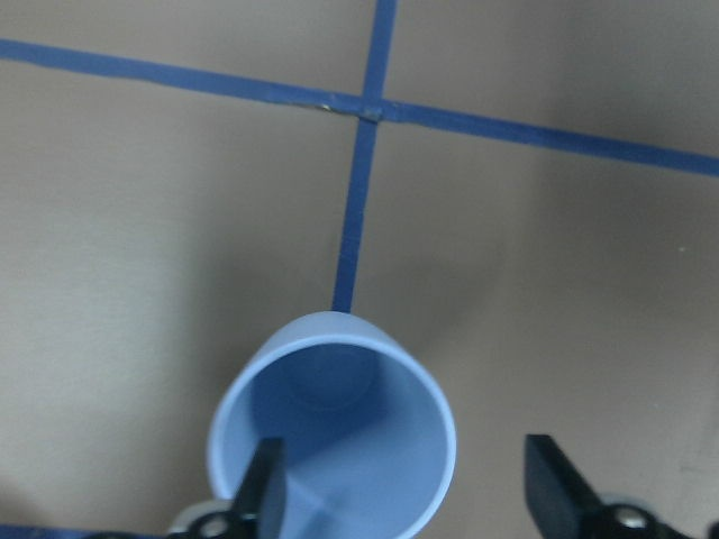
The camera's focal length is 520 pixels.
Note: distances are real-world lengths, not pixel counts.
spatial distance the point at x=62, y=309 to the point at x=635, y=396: 30.1 cm
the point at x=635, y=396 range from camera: 28.5 cm
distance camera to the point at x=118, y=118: 24.5 cm
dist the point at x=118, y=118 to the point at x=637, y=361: 29.3 cm
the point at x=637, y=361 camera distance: 28.3 cm
